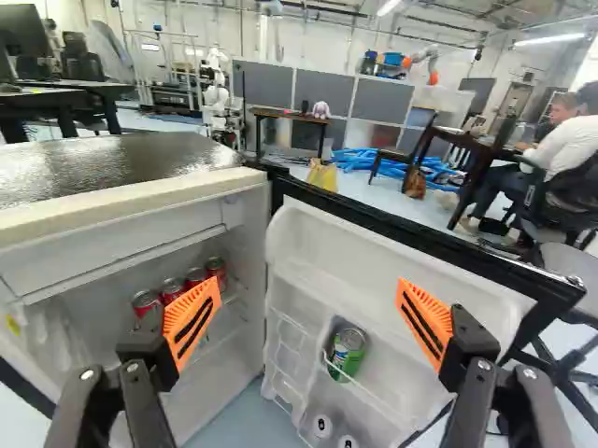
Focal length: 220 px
Operator: how far is it the green can located at (x=346, y=356) to the surface at (x=171, y=367)
Answer in mm. Return JSON.
Robot: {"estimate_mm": 381}
Operator: Tell me the distance from the viewpoint to the surface at (x=185, y=398). Answer in mm. Return JSON.
Robot: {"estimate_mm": 740}
Operator: Depth of the surface at (x=128, y=190) from the viewer? Answer in mm. Return JSON.
Robot: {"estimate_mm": 307}
Operator: For this image, determine the depth of the green can located at (x=346, y=356). Answer in mm. Return JSON.
Robot: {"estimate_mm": 428}
Operator: Which is further off, the surface at (x=233, y=93) or the surface at (x=171, y=367)? Return JSON.
Robot: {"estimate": "surface at (x=233, y=93)"}
Operator: the depth at the surface at (x=294, y=291)? Answer in mm. Return JSON.
Robot: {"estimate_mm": 479}
Operator: Estimate depth: the surface at (x=491, y=219). Answer in mm. Return JSON.
Robot: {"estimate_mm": 2043}
